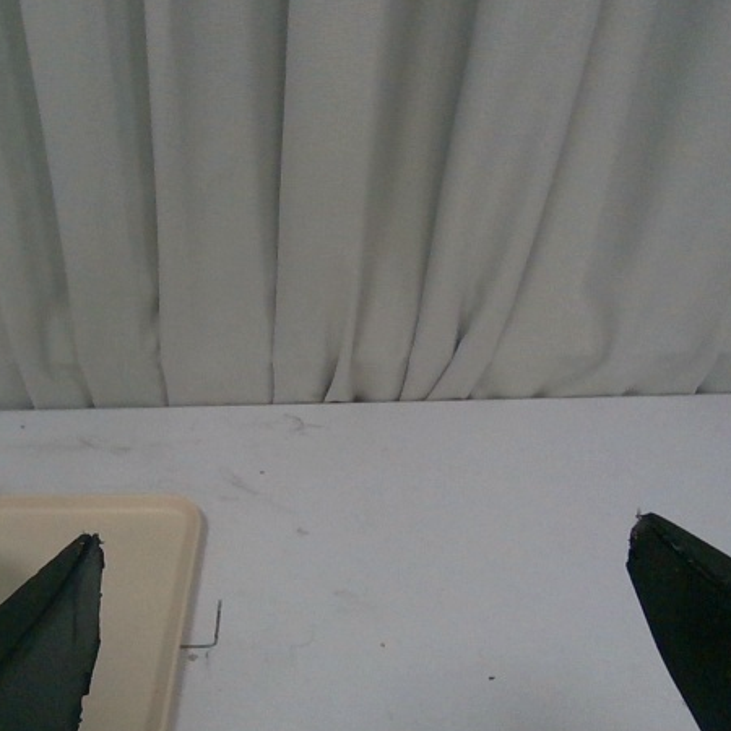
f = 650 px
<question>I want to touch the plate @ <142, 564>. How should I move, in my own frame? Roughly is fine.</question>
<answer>left 4 inches, down 10 inches, forward 10 inches</answer>
